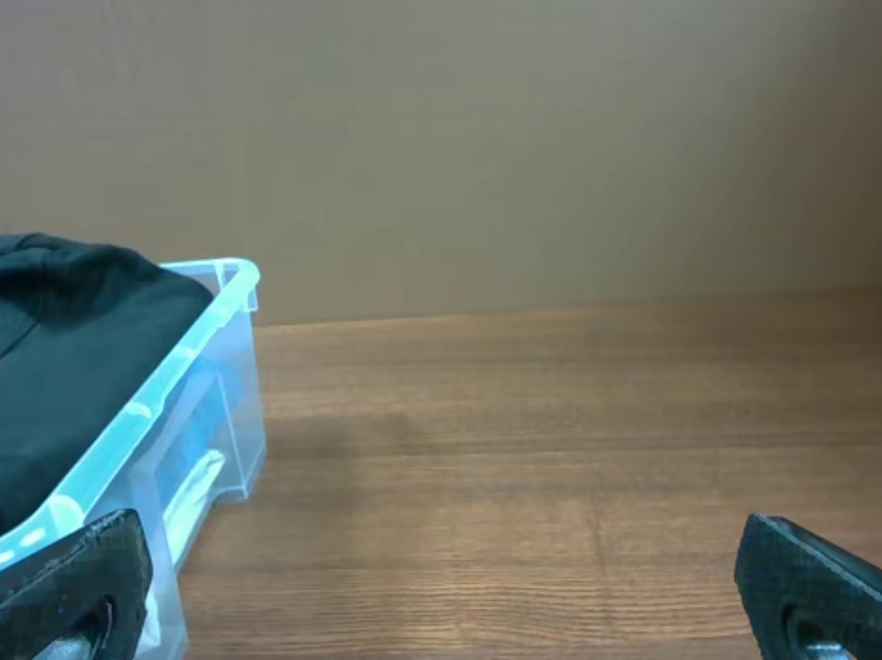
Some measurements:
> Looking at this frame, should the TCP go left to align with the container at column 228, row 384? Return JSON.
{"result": true}
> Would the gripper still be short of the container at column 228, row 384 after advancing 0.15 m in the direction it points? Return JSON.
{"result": true}
